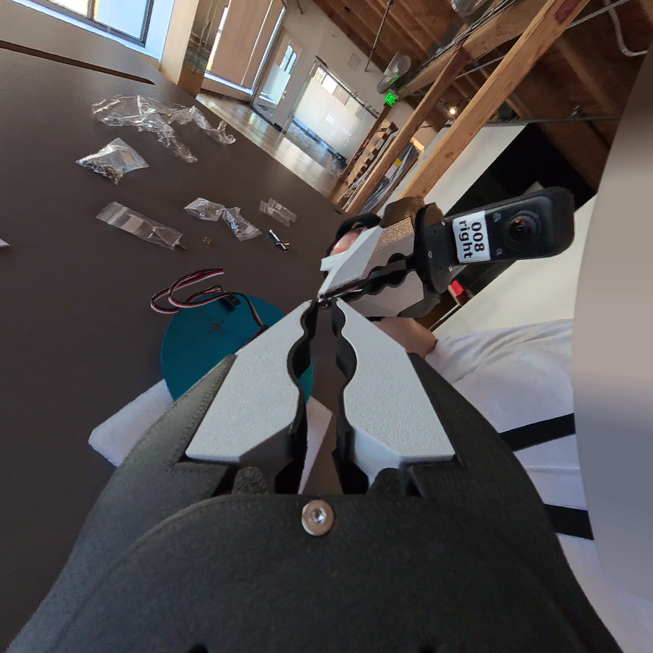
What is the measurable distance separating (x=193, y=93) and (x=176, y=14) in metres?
0.970

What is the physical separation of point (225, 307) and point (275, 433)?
0.575 ft

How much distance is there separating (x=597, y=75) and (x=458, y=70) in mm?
1642

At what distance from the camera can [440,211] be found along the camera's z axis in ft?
0.767

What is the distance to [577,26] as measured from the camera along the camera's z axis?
264.0cm

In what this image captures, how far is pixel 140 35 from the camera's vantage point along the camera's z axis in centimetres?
439.5

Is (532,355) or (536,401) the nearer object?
(536,401)

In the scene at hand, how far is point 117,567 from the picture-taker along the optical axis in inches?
1.76

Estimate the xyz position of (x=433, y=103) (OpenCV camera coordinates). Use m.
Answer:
(1.538, -3.210, 3.951)

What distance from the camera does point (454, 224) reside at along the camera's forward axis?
241 millimetres

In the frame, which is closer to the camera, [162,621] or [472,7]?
[162,621]

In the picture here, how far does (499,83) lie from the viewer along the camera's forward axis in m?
2.091

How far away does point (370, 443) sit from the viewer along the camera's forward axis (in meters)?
0.067

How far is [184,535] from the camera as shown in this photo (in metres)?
0.048

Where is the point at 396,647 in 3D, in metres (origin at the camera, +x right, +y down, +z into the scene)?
(0.010, 0.044, 0.037)

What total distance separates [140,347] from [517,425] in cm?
31.8

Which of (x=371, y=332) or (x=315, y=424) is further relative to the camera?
(x=315, y=424)
